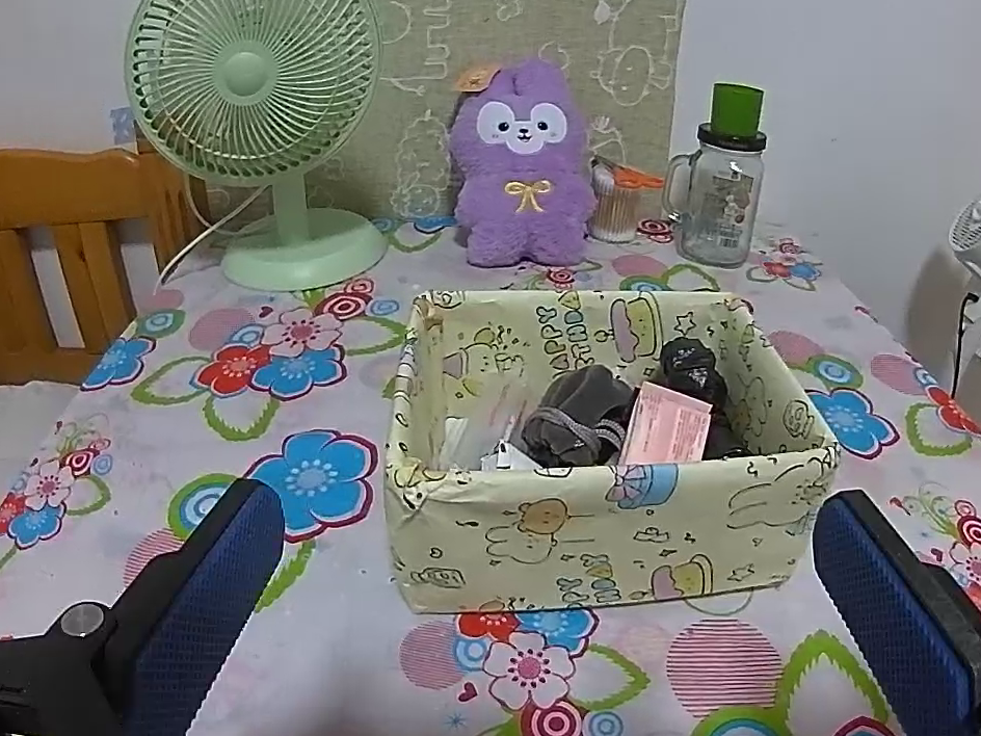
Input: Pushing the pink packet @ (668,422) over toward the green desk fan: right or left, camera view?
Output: Left.
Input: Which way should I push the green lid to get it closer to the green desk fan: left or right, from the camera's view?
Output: Left.
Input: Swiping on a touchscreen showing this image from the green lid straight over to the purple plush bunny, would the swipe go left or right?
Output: Left.
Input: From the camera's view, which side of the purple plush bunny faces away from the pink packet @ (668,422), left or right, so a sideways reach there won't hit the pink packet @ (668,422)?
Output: Left.
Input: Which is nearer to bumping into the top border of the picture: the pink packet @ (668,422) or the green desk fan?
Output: The green desk fan.
